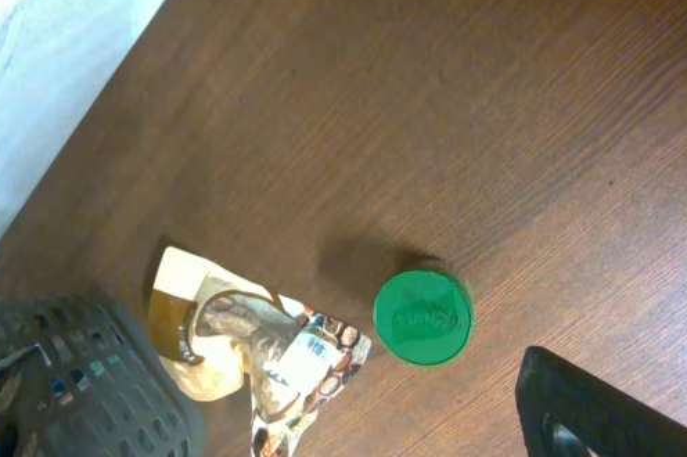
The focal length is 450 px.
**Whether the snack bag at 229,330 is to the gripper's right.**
nope

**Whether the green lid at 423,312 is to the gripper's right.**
yep

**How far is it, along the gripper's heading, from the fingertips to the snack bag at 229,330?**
25.9cm

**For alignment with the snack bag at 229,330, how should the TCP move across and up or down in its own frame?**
5.7cm left and 20.6cm down

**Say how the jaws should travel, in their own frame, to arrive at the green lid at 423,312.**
9.1cm right, 12.1cm down and 17.7cm forward

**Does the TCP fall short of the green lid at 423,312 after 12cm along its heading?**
yep

